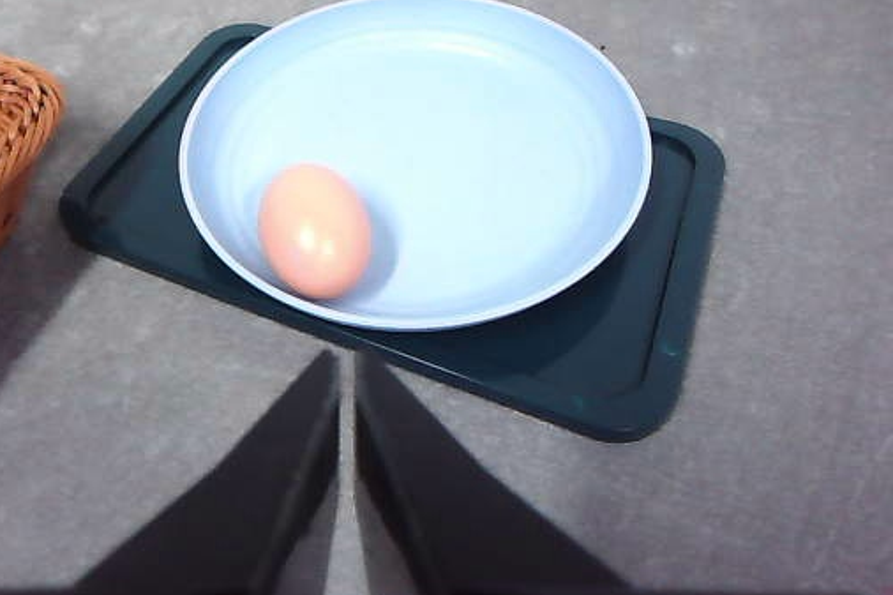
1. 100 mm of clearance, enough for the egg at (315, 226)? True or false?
true
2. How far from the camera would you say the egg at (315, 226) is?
about 294 mm
